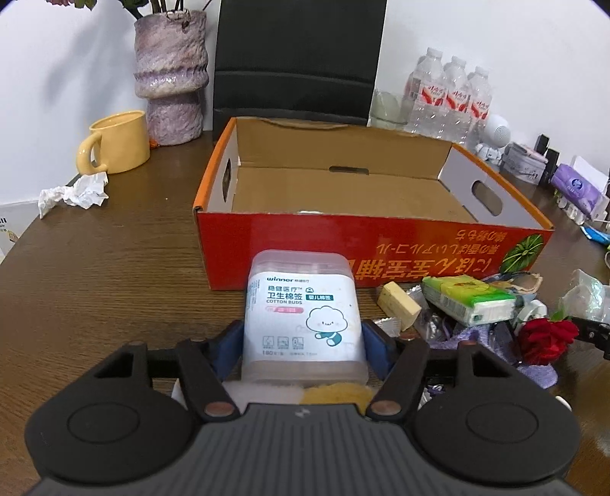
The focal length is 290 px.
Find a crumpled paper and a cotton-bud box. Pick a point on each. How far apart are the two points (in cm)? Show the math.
Crumpled paper: at (74, 193), depth ~ 27.4 cm
Cotton-bud box: at (303, 313), depth ~ 14.1 cm
Difference across the image ~ 31.5 cm
Depth difference = 27.4 - 14.1 = 13.3 cm
Total distance = sqrt(difference across the image**2 + depth difference**2) = sqrt(31.5**2 + 13.3**2) = 34.2 cm
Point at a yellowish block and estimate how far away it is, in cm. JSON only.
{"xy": [398, 303], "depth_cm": 18.9}
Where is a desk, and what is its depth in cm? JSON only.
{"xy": [95, 290], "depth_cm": 19.1}
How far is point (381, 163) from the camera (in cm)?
38.9
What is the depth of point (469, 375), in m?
0.07
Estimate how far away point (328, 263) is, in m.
0.18
